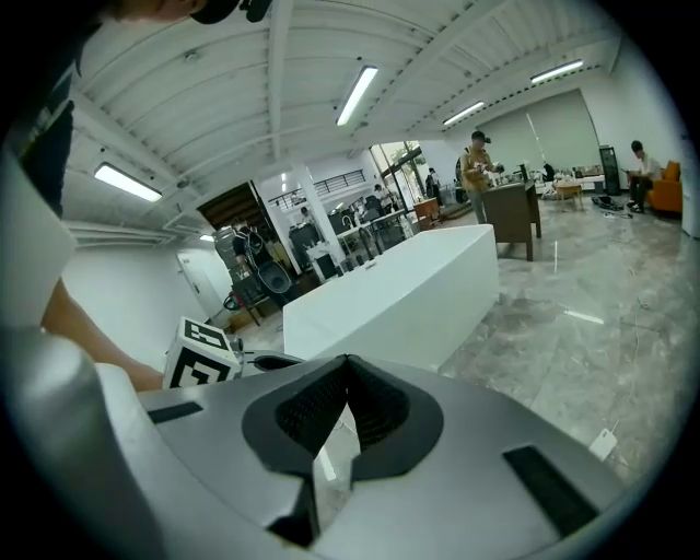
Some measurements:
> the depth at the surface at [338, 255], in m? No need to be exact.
3.55
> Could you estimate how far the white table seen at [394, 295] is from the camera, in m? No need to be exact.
0.69
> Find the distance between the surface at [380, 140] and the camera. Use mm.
3519
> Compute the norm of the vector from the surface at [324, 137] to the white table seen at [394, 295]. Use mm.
3847
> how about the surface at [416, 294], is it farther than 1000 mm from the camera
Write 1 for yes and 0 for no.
0
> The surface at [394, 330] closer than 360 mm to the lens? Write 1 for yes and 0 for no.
0
